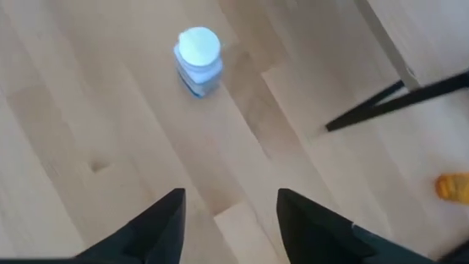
### If my eyes are on the white bottle at x=197, y=49 and I'm where the camera is, should I glance right or left to spot the orange bottle at x=458, y=186?
1: right
2: left
1: right

### Reading the picture downward from its upper edge, which comes last, the orange bottle at x=458, y=186 or the white bottle at x=197, y=49?
1: the orange bottle
2: the white bottle
1: the orange bottle

### Panning a tight window horizontally from the orange bottle at x=458, y=186 toward the white bottle at x=197, y=49: is that a pan to the left or right?
1: left
2: right
1: left

